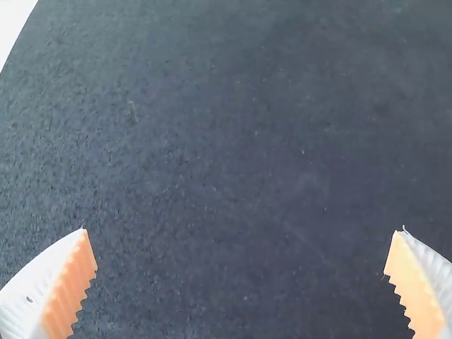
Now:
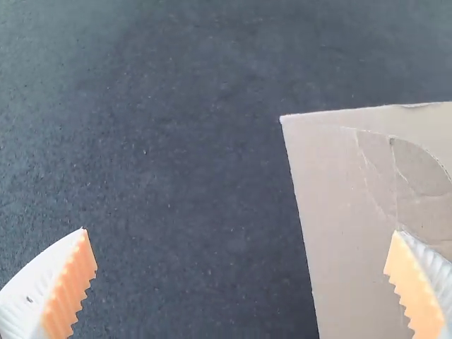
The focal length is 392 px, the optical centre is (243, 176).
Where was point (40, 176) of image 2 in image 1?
[185, 160]
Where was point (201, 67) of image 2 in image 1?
[356, 77]
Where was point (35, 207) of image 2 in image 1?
[177, 191]
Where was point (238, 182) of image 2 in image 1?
[389, 194]
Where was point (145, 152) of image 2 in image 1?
[303, 152]
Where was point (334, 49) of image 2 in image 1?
out of view
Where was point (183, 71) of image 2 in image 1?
[339, 78]
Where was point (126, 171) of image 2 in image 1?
[284, 168]
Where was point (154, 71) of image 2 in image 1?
[310, 73]
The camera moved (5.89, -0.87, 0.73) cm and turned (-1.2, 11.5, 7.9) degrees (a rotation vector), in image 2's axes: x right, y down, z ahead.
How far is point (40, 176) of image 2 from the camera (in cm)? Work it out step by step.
Match in image 1: (185, 160)
Lens distortion: too large to triangulate
Depth by eye ~ 27.4 cm
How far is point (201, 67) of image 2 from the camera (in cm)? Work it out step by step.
Match in image 1: (356, 77)
Lens distortion: too large to triangulate
Depth by eye ~ 34.2 cm
